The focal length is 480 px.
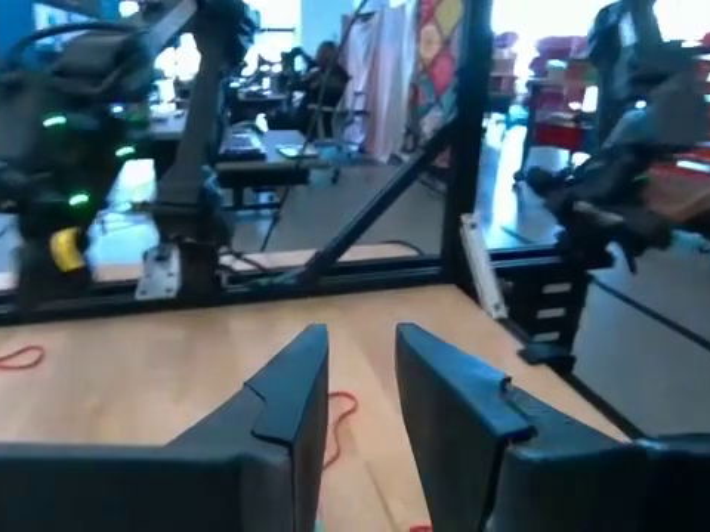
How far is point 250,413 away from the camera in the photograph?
0.211 feet

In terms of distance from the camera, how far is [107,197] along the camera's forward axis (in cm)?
42.4

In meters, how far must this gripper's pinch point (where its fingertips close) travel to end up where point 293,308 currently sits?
0.530

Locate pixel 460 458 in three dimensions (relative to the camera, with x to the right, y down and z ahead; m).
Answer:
(0.016, 0.029, 0.073)

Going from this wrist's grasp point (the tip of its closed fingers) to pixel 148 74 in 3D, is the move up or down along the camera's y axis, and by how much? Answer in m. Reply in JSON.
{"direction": "up", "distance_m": 0.193}

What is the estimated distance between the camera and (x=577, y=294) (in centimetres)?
78.9

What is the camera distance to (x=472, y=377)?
79 mm

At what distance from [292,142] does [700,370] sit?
1.812 m

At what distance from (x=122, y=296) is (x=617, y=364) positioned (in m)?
1.965

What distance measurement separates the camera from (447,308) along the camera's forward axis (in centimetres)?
65.2

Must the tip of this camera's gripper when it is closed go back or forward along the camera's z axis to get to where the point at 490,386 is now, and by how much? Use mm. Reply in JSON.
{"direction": "back", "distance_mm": 34}

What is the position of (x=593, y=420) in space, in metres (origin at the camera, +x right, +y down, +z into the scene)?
(0.218, 0.142, 0.453)

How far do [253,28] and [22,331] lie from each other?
485 mm

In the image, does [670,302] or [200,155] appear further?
[670,302]

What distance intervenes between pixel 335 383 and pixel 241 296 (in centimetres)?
21.4

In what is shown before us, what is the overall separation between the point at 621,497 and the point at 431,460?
0.156ft

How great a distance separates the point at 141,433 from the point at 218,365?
0.376 ft

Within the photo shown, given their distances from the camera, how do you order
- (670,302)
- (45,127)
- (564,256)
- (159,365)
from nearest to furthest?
(45,127) → (159,365) → (564,256) → (670,302)

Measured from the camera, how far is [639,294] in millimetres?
2614

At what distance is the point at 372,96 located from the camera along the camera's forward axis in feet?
15.245

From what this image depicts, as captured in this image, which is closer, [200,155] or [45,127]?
[45,127]

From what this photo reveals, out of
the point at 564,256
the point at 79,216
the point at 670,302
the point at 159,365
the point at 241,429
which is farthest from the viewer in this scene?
the point at 670,302

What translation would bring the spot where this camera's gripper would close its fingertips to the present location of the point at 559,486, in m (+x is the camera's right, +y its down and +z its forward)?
(0.019, 0.002, -0.061)

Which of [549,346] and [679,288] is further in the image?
[679,288]

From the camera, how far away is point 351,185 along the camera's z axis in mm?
4350

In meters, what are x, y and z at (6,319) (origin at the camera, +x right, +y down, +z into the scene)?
(-0.431, 0.067, 0.556)

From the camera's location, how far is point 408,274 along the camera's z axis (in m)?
0.712
